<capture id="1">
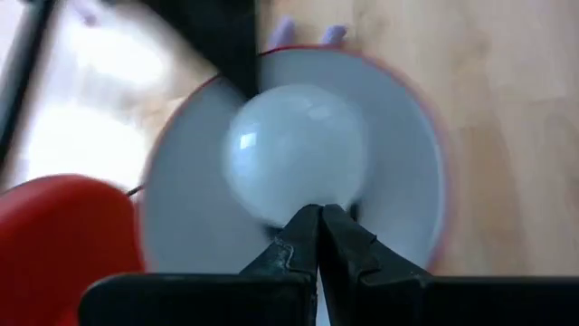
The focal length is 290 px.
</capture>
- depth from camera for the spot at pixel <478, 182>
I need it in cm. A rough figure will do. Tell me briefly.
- Around 21 cm.
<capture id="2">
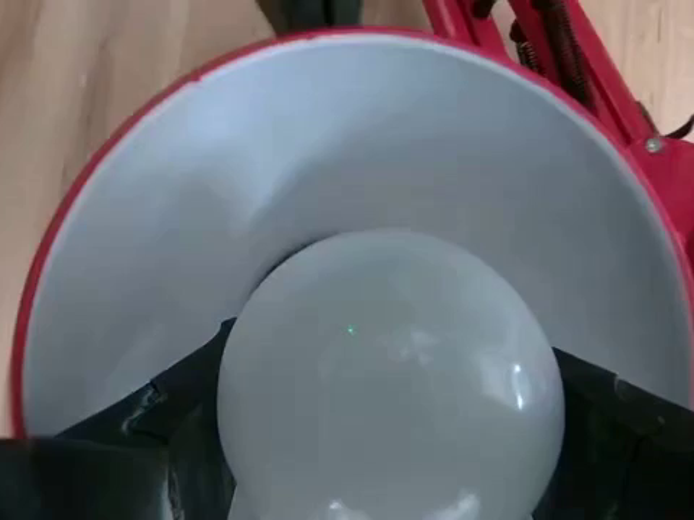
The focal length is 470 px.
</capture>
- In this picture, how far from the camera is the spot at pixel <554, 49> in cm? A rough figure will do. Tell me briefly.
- 18 cm from the camera.
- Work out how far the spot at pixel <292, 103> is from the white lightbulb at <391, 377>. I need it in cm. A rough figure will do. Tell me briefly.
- They're about 7 cm apart.
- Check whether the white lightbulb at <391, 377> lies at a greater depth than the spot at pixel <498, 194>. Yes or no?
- no
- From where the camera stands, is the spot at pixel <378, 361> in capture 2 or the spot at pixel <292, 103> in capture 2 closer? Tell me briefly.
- The spot at pixel <378, 361> in capture 2 is closer.
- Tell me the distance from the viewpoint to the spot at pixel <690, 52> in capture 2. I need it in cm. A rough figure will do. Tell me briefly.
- Around 28 cm.
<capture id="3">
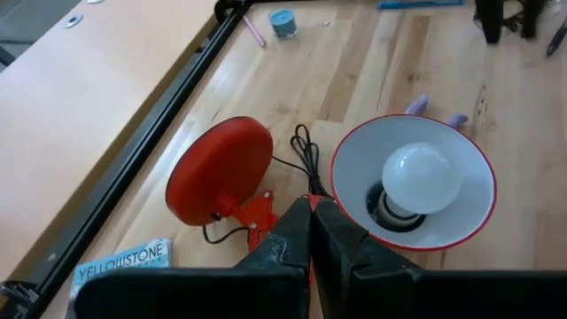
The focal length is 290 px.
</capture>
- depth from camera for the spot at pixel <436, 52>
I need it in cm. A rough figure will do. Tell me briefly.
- About 47 cm.
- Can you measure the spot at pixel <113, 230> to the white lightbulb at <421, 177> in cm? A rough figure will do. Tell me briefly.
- Close to 46 cm.
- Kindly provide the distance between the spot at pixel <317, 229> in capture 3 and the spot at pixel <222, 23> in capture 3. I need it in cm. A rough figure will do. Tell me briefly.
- Roughly 75 cm.
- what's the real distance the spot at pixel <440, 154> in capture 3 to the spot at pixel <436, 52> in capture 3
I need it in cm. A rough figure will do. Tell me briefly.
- Straight line: 32 cm.
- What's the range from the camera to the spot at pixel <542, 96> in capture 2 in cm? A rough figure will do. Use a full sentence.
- The camera is 11 cm from the spot at pixel <542, 96> in capture 2.
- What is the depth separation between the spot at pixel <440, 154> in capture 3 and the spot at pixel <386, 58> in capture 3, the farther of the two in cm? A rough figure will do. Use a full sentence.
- The spot at pixel <386, 58> in capture 3 is 26 cm farther back.
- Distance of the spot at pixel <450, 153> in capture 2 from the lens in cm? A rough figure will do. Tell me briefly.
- 13 cm.
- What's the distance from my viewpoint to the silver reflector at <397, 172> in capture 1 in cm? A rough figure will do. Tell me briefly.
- It's 13 cm away.
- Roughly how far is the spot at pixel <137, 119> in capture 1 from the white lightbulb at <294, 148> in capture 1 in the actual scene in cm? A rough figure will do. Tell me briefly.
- My estimate is 31 cm.
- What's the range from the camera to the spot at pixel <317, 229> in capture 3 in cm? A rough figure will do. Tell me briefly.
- Somewhere near 9 cm.
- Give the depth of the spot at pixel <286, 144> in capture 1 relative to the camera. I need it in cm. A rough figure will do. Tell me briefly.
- 12 cm, roughly.
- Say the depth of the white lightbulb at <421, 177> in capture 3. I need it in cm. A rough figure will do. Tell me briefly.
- 23 cm, roughly.
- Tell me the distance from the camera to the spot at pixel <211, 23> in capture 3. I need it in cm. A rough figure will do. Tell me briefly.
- Around 76 cm.
